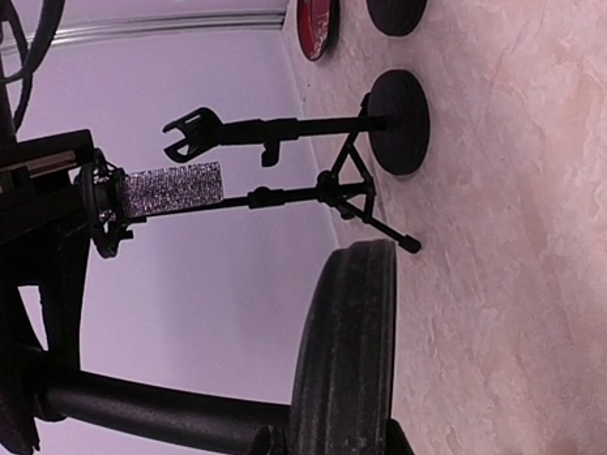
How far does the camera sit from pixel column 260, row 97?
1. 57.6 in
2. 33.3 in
2
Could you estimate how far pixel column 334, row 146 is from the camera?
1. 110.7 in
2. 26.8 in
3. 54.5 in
2
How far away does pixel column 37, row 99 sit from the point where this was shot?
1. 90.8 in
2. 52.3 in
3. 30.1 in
3
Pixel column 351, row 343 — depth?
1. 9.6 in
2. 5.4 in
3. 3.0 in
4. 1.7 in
3
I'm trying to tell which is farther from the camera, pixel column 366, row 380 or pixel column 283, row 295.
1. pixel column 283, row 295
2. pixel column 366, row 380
1
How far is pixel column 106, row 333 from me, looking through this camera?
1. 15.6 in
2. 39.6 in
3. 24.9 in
3
